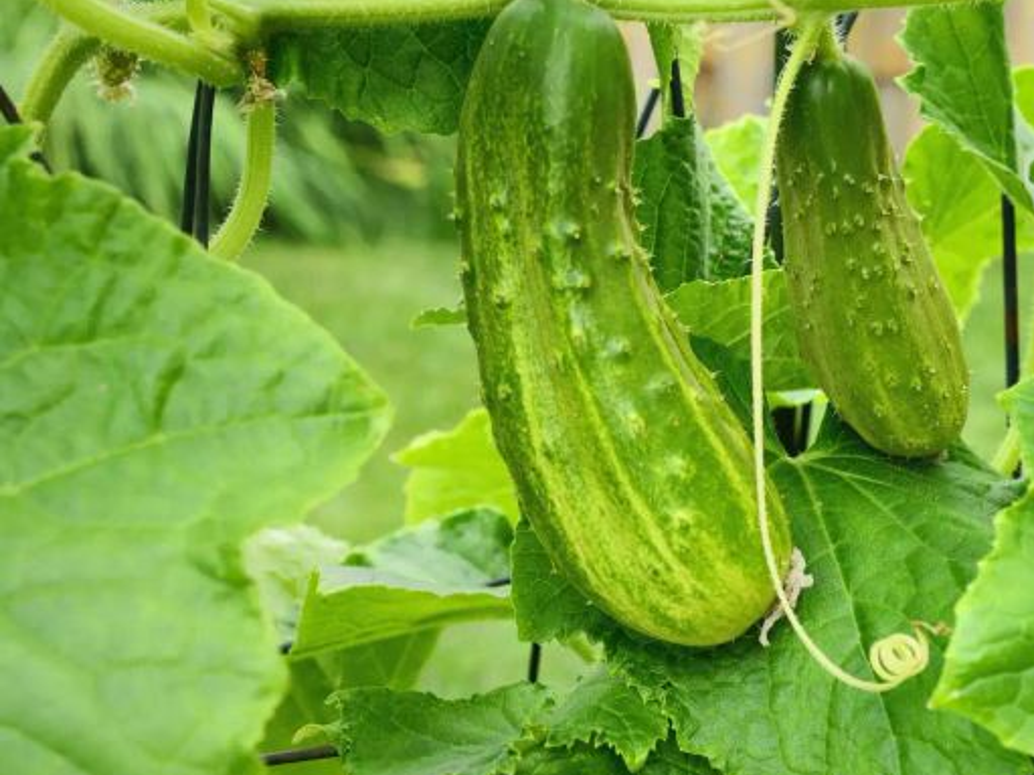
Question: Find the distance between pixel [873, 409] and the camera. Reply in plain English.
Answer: Approximately 52.3 cm.

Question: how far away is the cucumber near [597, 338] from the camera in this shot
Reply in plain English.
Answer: Looks like 47.7 cm.

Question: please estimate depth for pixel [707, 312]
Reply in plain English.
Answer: The depth is 55.2 cm.

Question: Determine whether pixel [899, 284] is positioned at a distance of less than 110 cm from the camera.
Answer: Yes.

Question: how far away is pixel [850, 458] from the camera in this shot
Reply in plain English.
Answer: 54.4 cm.

